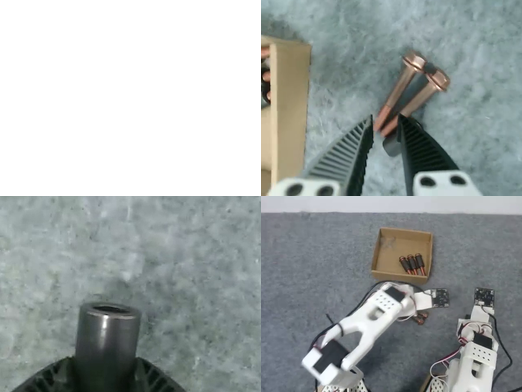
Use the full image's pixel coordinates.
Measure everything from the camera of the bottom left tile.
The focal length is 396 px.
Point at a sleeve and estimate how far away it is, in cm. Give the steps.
Position in the image: (106, 346)
Opposite edges: (74, 362), (133, 369)
Size in the image = sqrt((133 - 74)**2 + (369 - 362)**2) = 59 px
True size ~ 1.9 cm
Depth = focal length * true size / size in the image = 396 * 1.9 / 59 = 12.8 cm
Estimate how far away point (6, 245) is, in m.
0.148
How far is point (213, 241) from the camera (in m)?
0.154
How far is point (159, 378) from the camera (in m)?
0.117
